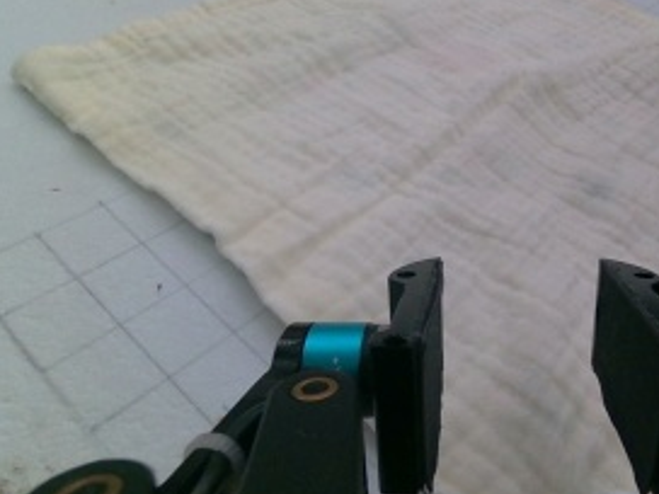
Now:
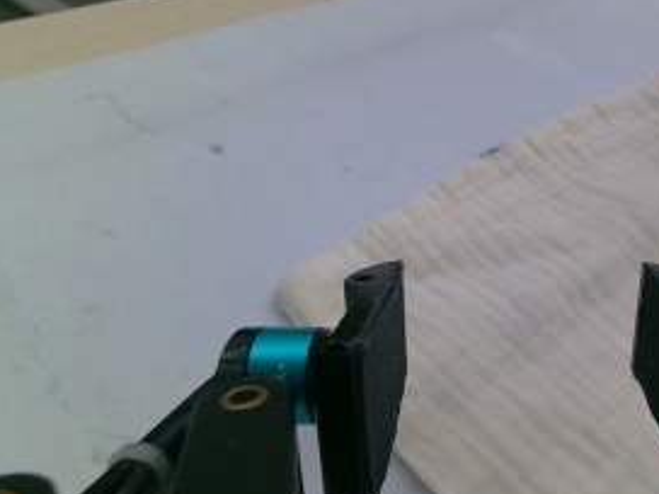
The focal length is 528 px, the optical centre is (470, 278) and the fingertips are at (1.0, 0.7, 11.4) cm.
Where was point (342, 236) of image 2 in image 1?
[92, 34]
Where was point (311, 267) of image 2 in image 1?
[55, 52]
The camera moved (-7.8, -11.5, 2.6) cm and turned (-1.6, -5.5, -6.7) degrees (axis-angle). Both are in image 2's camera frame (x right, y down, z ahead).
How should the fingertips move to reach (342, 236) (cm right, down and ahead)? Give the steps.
Match in image 1: (92, 34)
Lens distortion: small
Corrected for the turn = (92, 34) rotated by (1.6, 5.5, 6.7) degrees = (189, -7)
Parallax in y = -7 - 236 = -243 px
Pixels from centre = -7 - 278 = -285 px
Depth = (focal length * move down - pixels from centre * move ahead) / parallax = (528 * (-11.5) - (-285) * 2.6) / (-243) = (-6072 - (-741)) / (-243) = -5331 / (-243) = 21.9 cm
Right of the camera = (x - centre x) * depth / focal length = (342 - 470) * 21.9 / 528 = -5.3 cm
Down from the camera = (y - centre y) * depth / focal length = (236 - 278) * 21.9 / 528 = -1.7 cm
Offset = (right, down, depth) - fingertips = (-5.3, -1.7, 21.9) - (1.0, 0.7, 11.4) = (-6.3, -2.4, 10.5) cm
Would the fingertips close on that exact spot? no
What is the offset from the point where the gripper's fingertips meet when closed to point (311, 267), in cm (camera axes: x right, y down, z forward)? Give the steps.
Match in image 1: (55, 52)
Lens distortion: small
Corrected for the turn = (55, 52) rotated by (1.6, 5.5, 6.7) degrees = (154, 8)
Parallax in y = 8 - 267 = -259 px
Pixels from centre = 8 - 278 = -270 px
Depth = (focal length * move down - pixels from centre * move ahead) / parallax = (528 * (-11.5) - (-270) * 2.6) / (-259) = (-6072 - (-702)) / (-259) = -5370 / (-259) = 20.7 cm
Right of the camera = (x - centre x) * depth / focal length = (311 - 470) * 20.7 / 528 = -6.2 cm
Down from the camera = (y - centre y) * depth / focal length = (267 - 278) * 20.7 / 528 = -0.4 cm
Offset = (right, down, depth) - fingertips = (-6.2, -0.4, 20.7) - (1.0, 0.7, 11.4) = (-7.2, -1.1, 9.3) cm
Would the fingertips close on that exact spot? no
